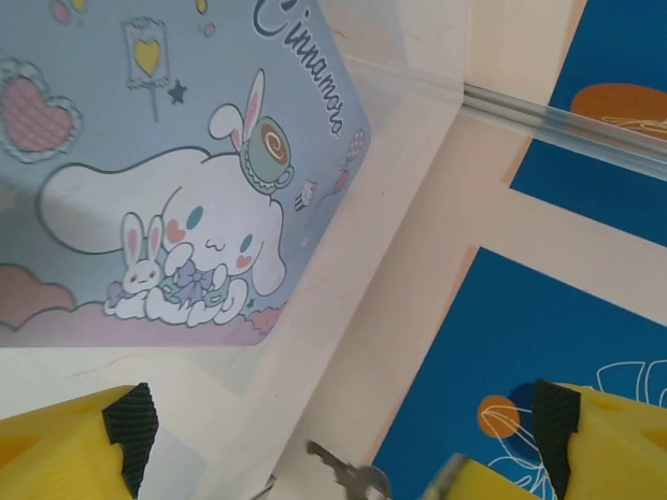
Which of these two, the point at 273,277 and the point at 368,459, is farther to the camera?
the point at 368,459

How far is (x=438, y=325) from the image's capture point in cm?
68.8

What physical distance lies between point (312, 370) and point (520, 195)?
441mm

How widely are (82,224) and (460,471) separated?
5.16 inches

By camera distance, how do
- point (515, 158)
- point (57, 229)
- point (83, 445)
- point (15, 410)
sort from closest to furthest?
point (83, 445) → point (57, 229) → point (15, 410) → point (515, 158)

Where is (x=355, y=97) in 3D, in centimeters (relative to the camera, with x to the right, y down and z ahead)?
(1.0, -7.0, 19.2)

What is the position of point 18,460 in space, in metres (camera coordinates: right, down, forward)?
(-0.048, 0.032, 0.064)

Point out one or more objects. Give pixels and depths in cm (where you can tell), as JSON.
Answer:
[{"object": "key", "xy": [350, 480]}, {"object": "tin box lid", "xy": [151, 173], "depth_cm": 11.1}]

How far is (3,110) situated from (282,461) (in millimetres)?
733

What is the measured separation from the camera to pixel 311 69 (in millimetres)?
152

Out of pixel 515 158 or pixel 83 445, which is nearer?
pixel 83 445

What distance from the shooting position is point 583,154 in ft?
2.257

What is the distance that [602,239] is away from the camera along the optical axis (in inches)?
25.71

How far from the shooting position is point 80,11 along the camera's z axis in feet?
0.261

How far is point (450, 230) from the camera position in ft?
2.346

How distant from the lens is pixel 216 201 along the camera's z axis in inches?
5.49

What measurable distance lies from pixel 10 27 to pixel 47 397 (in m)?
0.198

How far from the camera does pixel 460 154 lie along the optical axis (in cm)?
74.0
